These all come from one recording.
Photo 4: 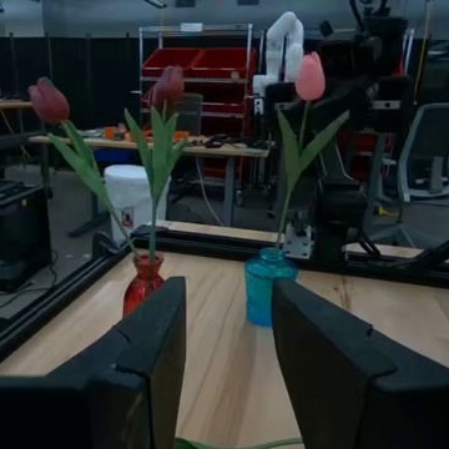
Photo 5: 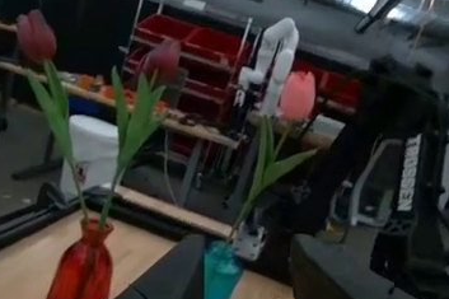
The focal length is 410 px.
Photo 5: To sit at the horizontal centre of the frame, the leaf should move right.
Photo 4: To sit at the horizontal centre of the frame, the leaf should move left.
